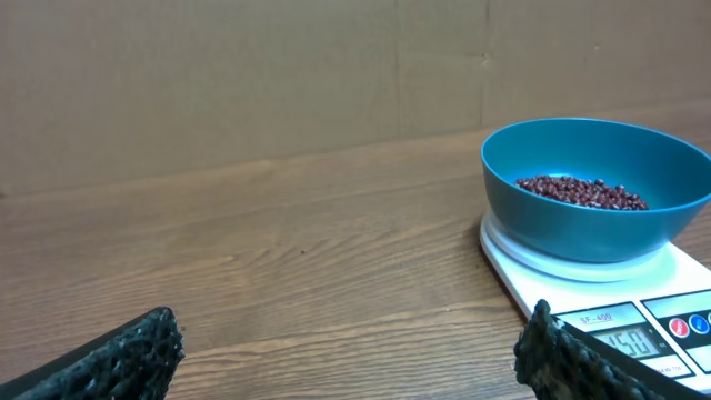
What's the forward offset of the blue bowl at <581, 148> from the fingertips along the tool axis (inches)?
10.9 in.
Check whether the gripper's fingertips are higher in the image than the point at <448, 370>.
Yes.
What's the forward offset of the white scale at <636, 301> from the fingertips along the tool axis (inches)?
5.3 in.
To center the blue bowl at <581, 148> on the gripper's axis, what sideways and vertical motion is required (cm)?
22.6 cm to the right / 3.8 cm down.
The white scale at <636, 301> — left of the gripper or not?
No.
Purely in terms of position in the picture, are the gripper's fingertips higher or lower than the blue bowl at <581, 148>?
Lower.
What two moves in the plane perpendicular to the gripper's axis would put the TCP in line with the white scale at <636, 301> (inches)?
8.2 in to the right / 4.4 in down.
